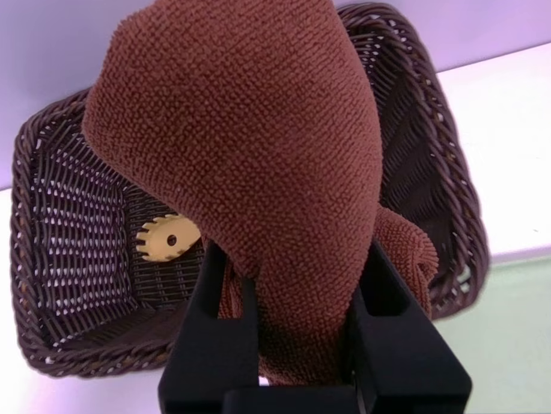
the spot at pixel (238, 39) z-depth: 7.9 cm
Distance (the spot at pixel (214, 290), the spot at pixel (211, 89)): 4.5 cm
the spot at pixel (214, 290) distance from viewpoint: 9.0 cm
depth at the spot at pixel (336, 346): 9.0 cm
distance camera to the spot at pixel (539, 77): 32.7 cm
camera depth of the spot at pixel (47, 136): 29.5 cm
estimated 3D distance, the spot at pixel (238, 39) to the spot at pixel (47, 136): 27.6 cm
